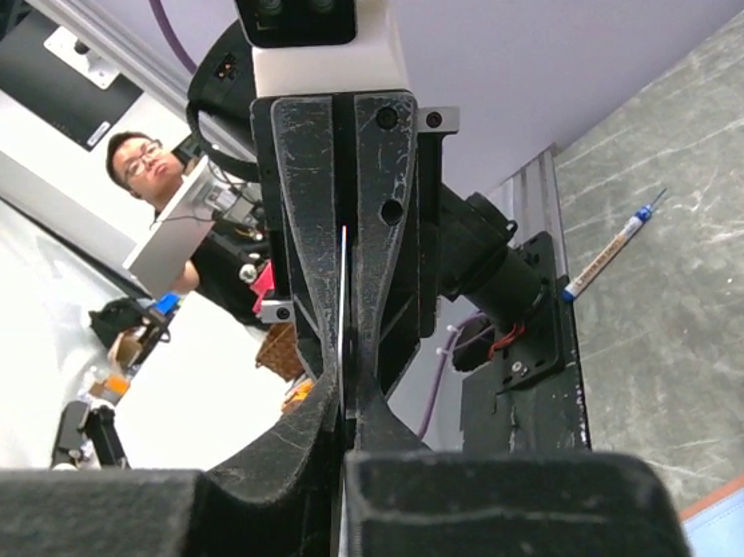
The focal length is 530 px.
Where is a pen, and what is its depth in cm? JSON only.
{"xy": [641, 217], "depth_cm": 45.6}
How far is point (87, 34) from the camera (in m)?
0.673
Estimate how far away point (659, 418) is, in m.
0.333
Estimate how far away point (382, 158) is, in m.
0.181
